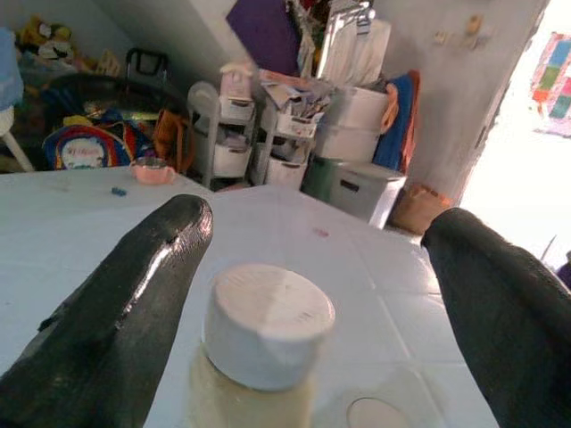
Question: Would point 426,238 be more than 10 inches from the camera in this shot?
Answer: nope

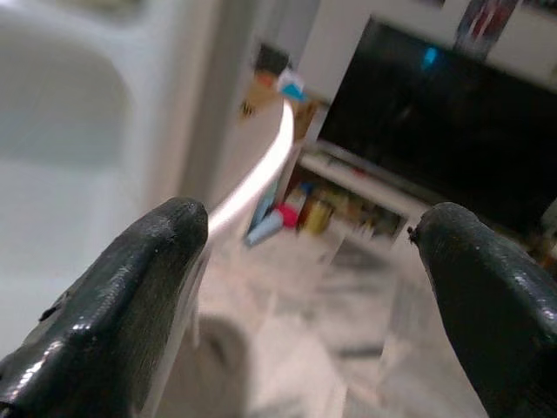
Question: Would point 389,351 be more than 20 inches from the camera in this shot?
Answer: yep

